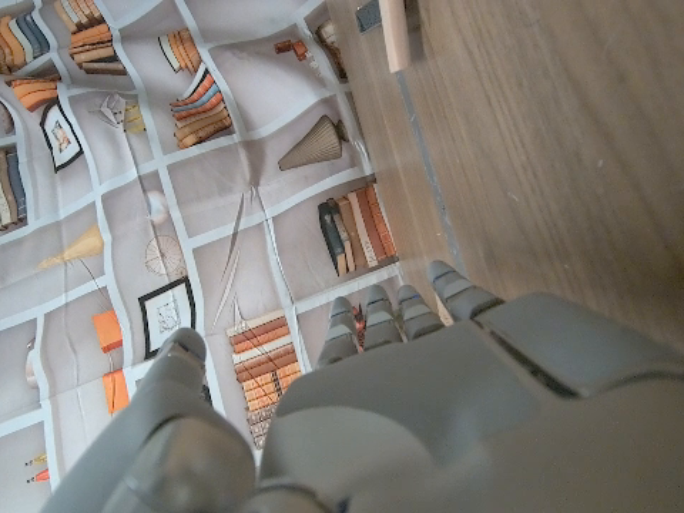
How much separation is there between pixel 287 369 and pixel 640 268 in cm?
47.7

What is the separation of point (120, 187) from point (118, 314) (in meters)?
0.212

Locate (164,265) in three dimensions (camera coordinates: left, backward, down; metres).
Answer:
(0.318, -0.550, 0.016)

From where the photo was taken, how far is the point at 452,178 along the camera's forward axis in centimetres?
23.7

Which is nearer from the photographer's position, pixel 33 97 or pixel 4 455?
pixel 4 455

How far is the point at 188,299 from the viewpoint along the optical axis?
543mm

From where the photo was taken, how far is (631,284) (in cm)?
11.3

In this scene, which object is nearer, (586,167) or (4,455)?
(586,167)

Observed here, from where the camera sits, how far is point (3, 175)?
2.020 ft

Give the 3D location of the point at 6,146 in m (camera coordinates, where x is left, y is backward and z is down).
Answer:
(0.701, -0.632, -0.211)

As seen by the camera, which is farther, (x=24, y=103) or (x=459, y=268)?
(x=24, y=103)

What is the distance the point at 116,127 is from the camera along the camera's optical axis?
1.901 feet

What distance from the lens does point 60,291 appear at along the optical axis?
0.554 metres

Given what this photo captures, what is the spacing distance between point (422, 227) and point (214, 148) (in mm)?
427

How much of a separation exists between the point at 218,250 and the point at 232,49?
1.217 ft

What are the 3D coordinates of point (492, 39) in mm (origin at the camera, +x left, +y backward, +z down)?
(-70, -154, -93)

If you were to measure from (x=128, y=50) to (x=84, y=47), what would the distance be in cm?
11.4

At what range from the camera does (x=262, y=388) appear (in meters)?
0.509

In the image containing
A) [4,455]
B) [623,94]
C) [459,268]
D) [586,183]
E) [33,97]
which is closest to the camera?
[623,94]

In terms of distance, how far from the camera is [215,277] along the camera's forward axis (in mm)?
547

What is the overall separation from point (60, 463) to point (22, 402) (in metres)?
0.124

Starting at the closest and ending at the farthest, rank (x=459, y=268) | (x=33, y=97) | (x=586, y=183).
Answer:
(x=586, y=183), (x=459, y=268), (x=33, y=97)

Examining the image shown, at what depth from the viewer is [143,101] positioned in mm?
601
